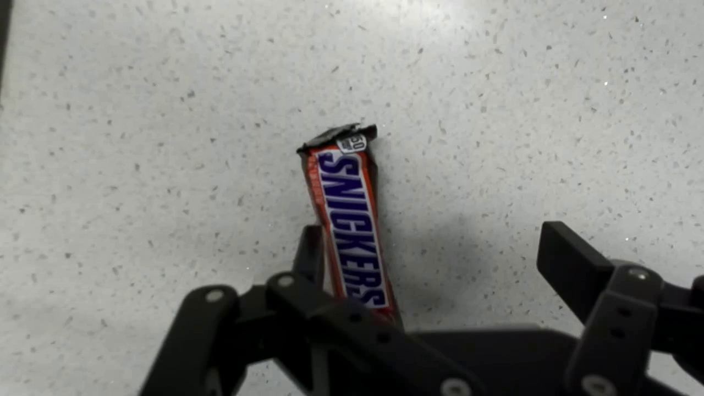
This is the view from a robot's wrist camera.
<question>Between the spot at (407, 370) and the spot at (225, 175), what's the distance?
[A] 0.14 m [B] 0.07 m [C] 0.29 m [D] 0.60 m</question>
<answer>[A]</answer>
<question>Give the depth of the spot at (316, 102) relative to the camera.
[A] 0.18 m [B] 0.12 m</question>
<answer>[A]</answer>
<question>Range to the spot at (407, 370)?
[A] 0.02 m [B] 0.07 m [C] 0.01 m [D] 0.04 m</question>
<answer>[B]</answer>
<question>From where this photo was taken, how far away is the spot at (225, 175)?
[A] 0.19 m [B] 1.54 m [C] 0.38 m [D] 0.76 m</question>
<answer>[A]</answer>
<question>Judging by depth only, is the spot at (312, 284) nearer to the viewer than the spot at (616, 341)?
[A] No [B] Yes</question>
<answer>[A]</answer>
<question>how far between the spot at (316, 102) and the spot at (157, 338)
[A] 0.09 m [B] 0.14 m</question>
<answer>[B]</answer>
<question>How far does the spot at (616, 341) sit from the spot at (20, 183)?
[A] 0.15 m [B] 0.23 m</question>
<answer>[B]</answer>
<question>Quick one: depth of the spot at (20, 183)?
[A] 0.10 m [B] 0.18 m</question>
<answer>[B]</answer>
